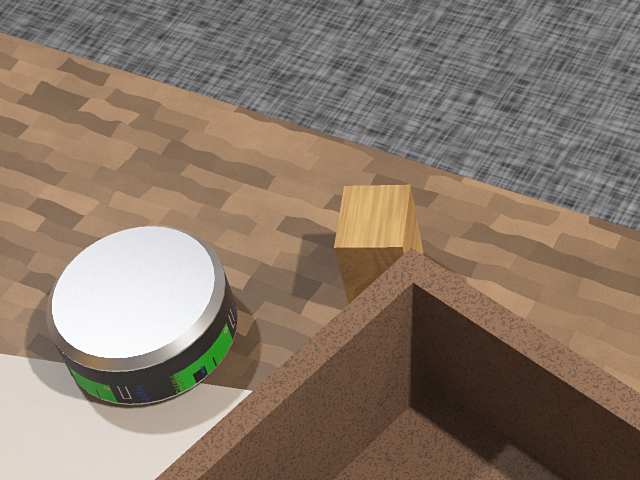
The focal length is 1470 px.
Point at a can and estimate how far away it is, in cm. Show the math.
Position in the image: (142, 314)
Edge pixels: (61, 356), (224, 274)
Span in pixels = sqrt((224 - 61)**2 + (356 - 274)**2) = 182 px
Physical span ~ 8.3 cm
Distance from the camera = focal length * physical span / span in pixels = 1470 * 8.3 / 182 = 67.0 cm
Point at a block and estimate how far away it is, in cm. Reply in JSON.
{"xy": [374, 233], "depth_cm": 65.5}
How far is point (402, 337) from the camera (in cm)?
61.3
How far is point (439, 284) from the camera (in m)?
0.59
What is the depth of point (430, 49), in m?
1.86
